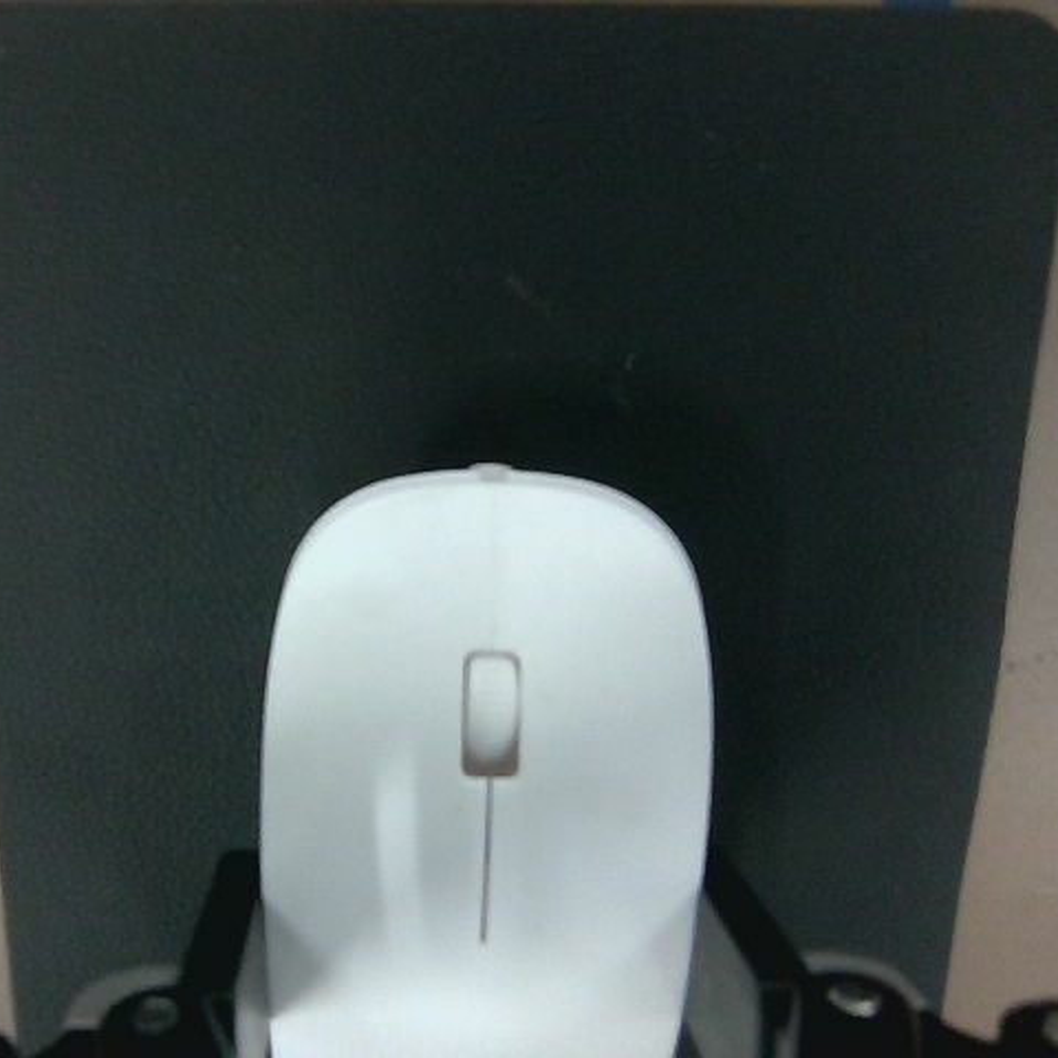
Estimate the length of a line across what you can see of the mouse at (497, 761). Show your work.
Physical span ~ 6.0 cm
Edges: (263, 761), (710, 761)
Span in pixels = 710 - 263 = 447 px
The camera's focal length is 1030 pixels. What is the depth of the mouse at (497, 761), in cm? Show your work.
Distance from the camera = focal length * physical span / span in pixels = 1030 * 6.0 / 447 = 13.8 cm
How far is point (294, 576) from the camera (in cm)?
13.6
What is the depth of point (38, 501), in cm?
16.0
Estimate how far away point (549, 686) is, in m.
0.136
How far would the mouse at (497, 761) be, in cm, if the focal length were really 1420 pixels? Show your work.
Distance from the camera = focal length * physical span / span in pixels = 1420 * 6.0 / 447 = 19.1 cm
